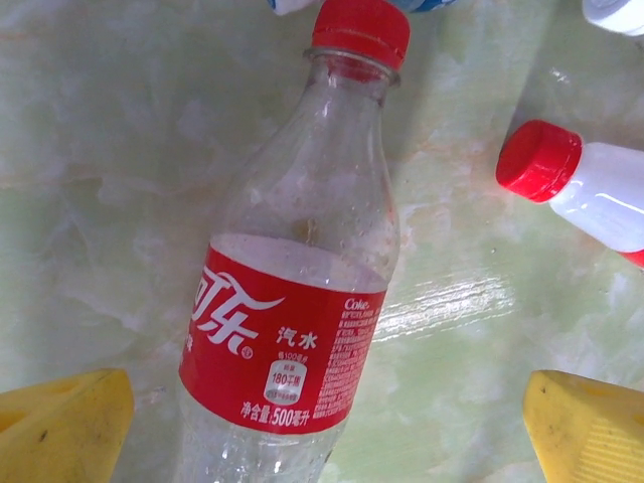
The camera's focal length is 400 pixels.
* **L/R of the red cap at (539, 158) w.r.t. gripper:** right
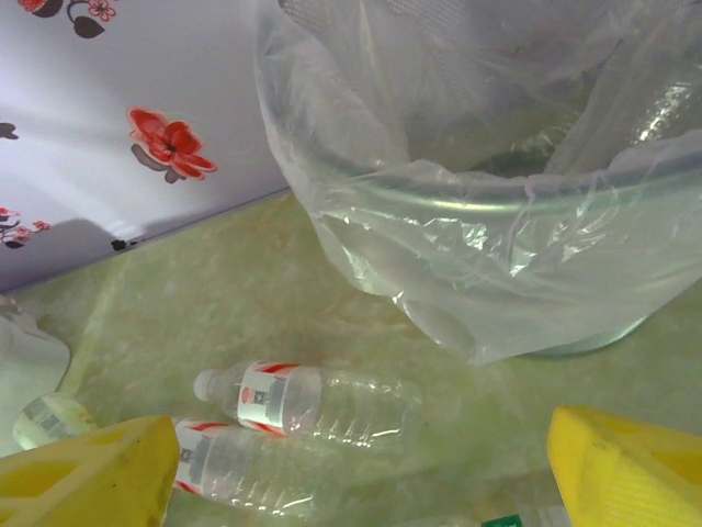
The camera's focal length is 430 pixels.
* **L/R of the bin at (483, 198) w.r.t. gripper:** right
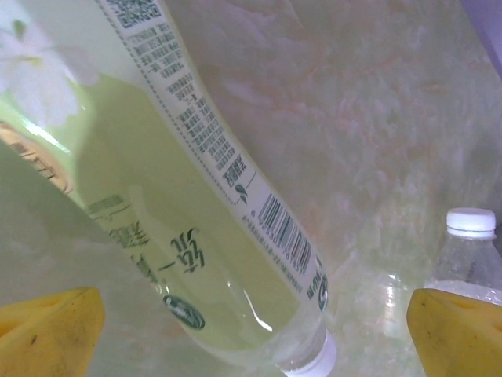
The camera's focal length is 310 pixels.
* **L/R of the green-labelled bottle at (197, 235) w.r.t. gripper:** left
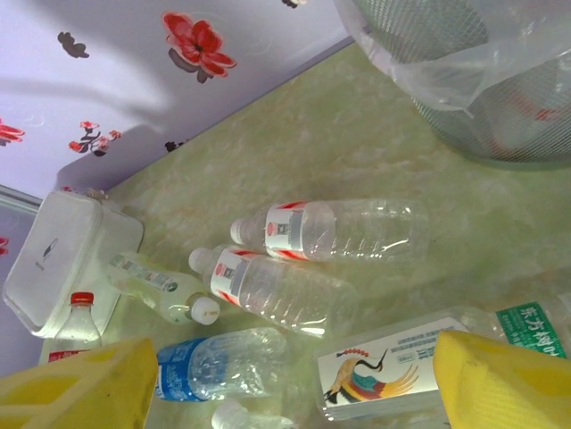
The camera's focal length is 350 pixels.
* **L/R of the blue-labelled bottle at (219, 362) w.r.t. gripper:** left
